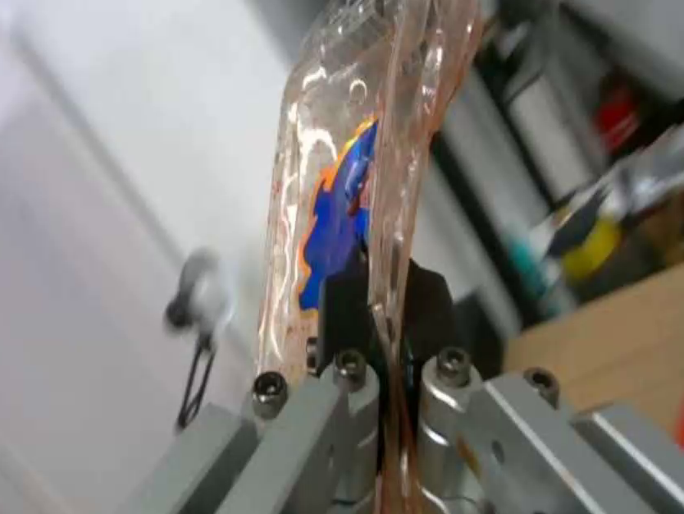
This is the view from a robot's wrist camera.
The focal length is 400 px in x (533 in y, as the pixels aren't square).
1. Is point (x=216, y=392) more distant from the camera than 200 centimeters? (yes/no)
no
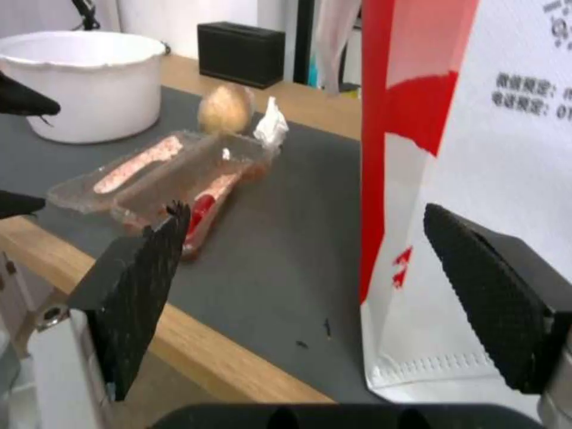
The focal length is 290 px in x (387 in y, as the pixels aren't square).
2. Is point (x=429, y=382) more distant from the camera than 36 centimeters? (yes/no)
no
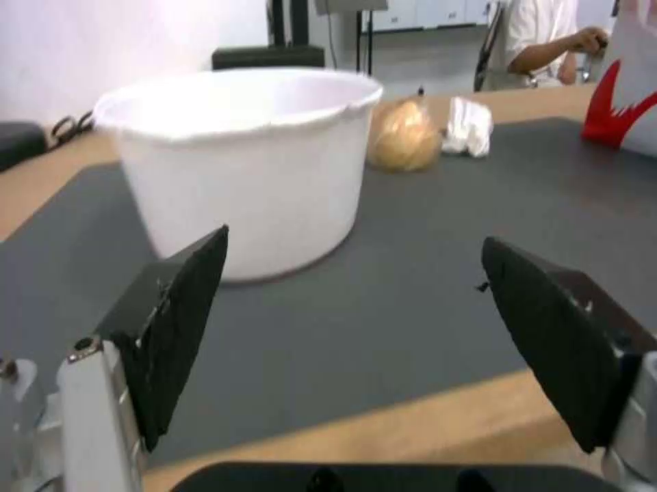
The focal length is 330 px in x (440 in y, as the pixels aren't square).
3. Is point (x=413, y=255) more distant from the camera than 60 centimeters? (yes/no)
no
